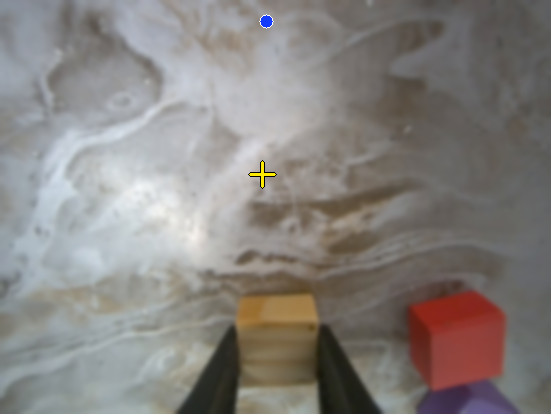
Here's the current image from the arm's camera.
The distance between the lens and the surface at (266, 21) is 7.3 centimetres.
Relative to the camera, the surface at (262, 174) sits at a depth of 8.5 centimetres.
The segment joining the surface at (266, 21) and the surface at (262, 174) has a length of 4.5 centimetres.
